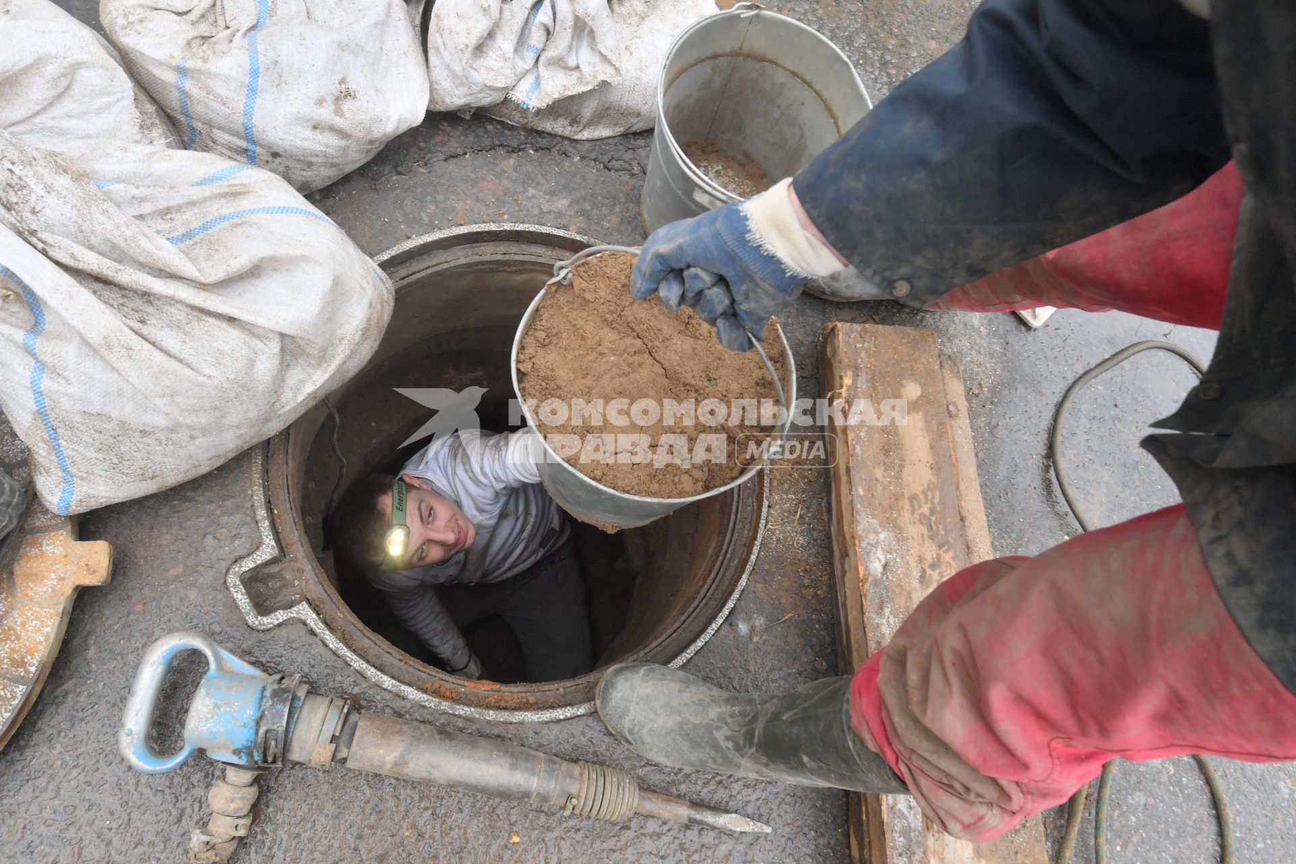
What's the bucket filled with soil located at (642, 398)'s width? Reply in plain English.
It measures about 29.1 cm.
What's the blue and white work glove located at (734, 263)'s width? Reply in plain English.
Looks like 12.4 cm.
The rubber boot located at (743, 728) is how far from the camera? Reply in plain English.
That's 79.5 cm.
What distance separates the bucket filled with soil located at (642, 398) from the rubber boot located at (743, 728)? Reply in plain English.
34.7 cm or so.
What distance is there between the blue and white work glove located at (734, 263) and the metal bucket located at (608, 497)? Reply in plain English.
About 27.9 cm apart.
What's the distance to the bucket filled with soil located at (642, 398) from the camera position? Reply in plain English.
Close to 81.2 cm.
Check whether the width of the metal bucket located at (608, 497) is under 10 cm. Write 1 for yes and 0 for no.
0
